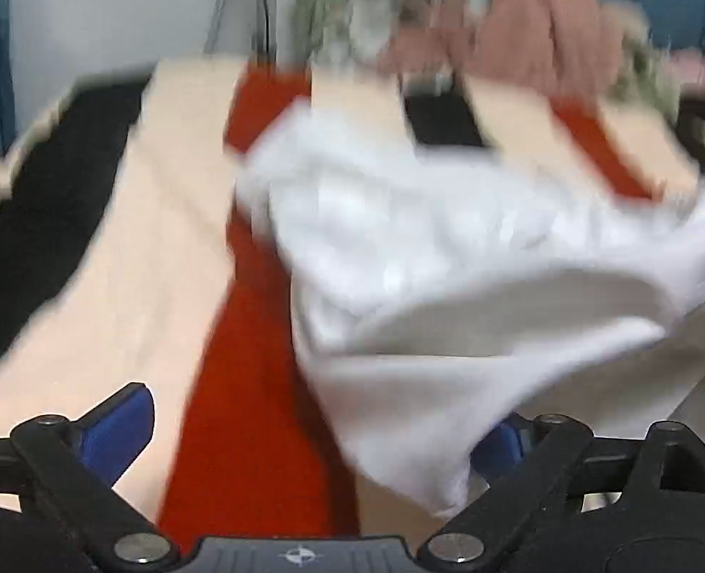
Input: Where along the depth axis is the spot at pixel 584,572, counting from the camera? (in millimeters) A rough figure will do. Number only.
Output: 54
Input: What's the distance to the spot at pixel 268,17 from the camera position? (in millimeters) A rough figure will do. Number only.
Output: 1252
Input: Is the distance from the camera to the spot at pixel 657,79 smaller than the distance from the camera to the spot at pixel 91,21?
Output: yes
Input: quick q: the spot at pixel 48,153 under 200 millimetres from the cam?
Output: no
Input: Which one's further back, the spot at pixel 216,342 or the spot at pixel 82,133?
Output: spot at pixel 82,133
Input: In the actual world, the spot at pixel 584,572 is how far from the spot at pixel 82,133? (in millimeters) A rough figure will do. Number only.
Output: 479
